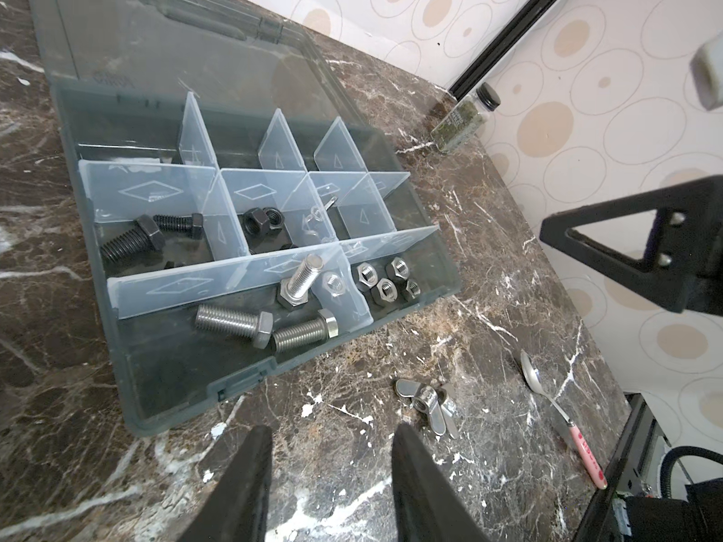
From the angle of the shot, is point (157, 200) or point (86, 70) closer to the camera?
point (157, 200)

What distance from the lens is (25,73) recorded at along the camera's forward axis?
193 mm

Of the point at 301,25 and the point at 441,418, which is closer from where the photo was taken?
the point at 441,418

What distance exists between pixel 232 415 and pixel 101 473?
0.069 metres

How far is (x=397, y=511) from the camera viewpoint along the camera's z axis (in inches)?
3.44

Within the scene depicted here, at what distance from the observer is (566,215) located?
215 mm

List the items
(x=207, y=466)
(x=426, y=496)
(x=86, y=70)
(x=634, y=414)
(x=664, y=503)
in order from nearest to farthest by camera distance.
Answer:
1. (x=426, y=496)
2. (x=207, y=466)
3. (x=86, y=70)
4. (x=664, y=503)
5. (x=634, y=414)

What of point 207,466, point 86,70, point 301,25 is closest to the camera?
point 207,466

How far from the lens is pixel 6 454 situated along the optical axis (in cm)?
12.6

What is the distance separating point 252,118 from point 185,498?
0.259 meters

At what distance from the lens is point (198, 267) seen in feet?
0.513

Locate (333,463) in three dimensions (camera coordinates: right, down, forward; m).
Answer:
(-0.021, 0.130, 0.220)

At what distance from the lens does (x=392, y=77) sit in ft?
1.908

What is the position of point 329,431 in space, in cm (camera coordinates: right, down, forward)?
(-2.5, 11.2, 22.7)

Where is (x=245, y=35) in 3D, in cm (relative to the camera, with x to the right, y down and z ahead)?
(-14.5, -27.1, 36.1)

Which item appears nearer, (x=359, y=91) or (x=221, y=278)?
(x=221, y=278)

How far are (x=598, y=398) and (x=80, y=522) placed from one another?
644 millimetres

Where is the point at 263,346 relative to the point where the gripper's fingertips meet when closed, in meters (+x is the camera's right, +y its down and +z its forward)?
(-0.058, -0.002, 0.110)

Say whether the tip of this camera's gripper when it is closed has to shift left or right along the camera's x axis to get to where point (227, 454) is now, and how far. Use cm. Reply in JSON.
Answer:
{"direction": "left", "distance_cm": 7.3}

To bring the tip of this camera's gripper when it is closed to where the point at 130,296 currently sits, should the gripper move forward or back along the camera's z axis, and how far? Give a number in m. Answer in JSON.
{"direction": "forward", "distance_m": 0.053}

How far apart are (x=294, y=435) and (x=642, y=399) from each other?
716mm

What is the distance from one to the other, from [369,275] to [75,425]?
0.239 meters

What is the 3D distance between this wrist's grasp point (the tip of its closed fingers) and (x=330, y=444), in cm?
14.8

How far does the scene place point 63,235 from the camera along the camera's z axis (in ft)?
0.562

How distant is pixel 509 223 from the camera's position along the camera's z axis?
0.609 metres

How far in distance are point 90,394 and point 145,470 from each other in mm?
49

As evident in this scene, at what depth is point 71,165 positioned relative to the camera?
0.487 ft
